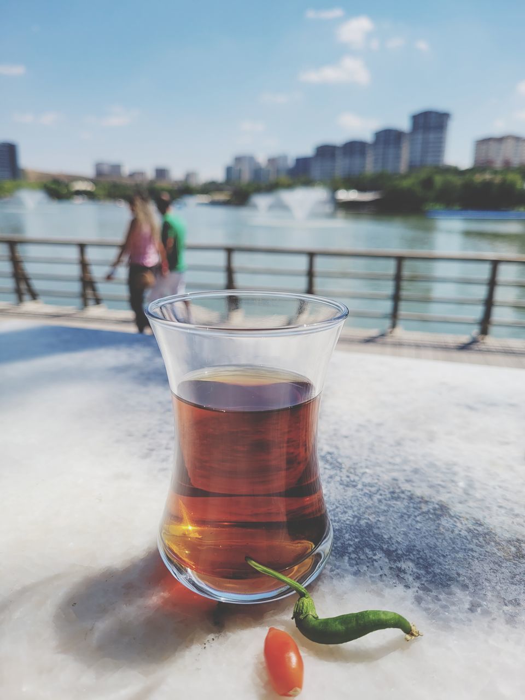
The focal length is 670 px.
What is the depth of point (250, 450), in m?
0.203
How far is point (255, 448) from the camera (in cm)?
20.4
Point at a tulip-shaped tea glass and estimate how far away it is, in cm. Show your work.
Position in the image: (245, 437)
Edges: (244, 601), (248, 292)
Apparent size = sqrt((248 - 244)^2 + (601 - 292)^2) = 309 px
True size ≈ 9.4 cm
Distance = focal length * true size / apparent size = 670 * 9.4 / 309 = 20.4 cm
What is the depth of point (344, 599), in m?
0.198
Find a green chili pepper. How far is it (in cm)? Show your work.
Position in the image: (339, 622)
Edges: (245, 559), (422, 635)
Apparent size = sqrt((422 - 245)^2 + (635 - 559)^2) = 193 px
True size ≈ 5.1 cm
Distance = focal length * true size / apparent size = 670 * 5.1 / 193 = 17.7 cm
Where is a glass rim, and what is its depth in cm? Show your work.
Position in the image: (244, 330)
Edges: (145, 311), (347, 313)
Apparent size = sqrt((347 - 145)^2 + (313 - 311)^2) = 202 px
True size ≈ 6.2 cm
Distance = focal length * true size / apparent size = 670 * 6.2 / 202 = 20.6 cm
